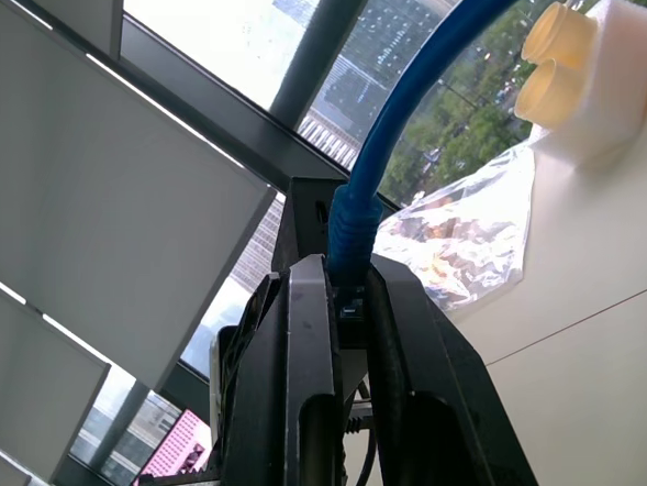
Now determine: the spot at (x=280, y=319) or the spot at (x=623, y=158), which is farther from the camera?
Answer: the spot at (x=623, y=158)
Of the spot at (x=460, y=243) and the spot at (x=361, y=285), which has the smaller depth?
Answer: the spot at (x=361, y=285)
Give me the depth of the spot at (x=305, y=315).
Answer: 7.1 centimetres
